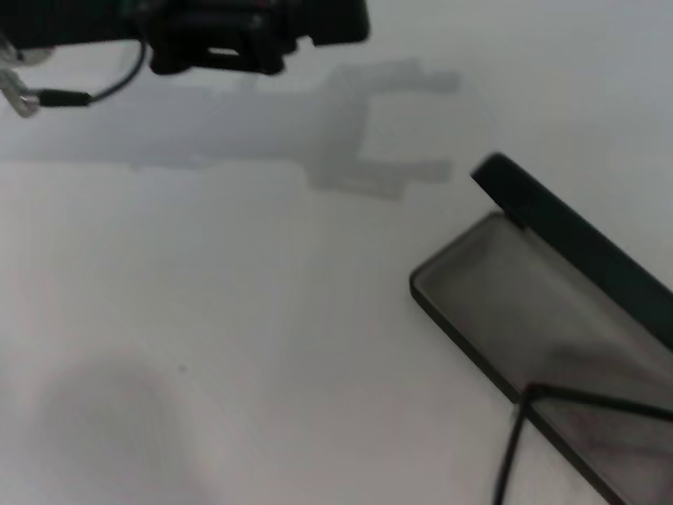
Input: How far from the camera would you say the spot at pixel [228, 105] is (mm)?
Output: Approximately 415 millimetres
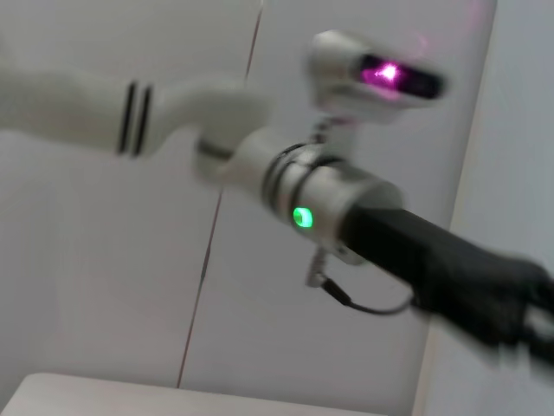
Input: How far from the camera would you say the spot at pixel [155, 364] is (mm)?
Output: Approximately 702 millimetres
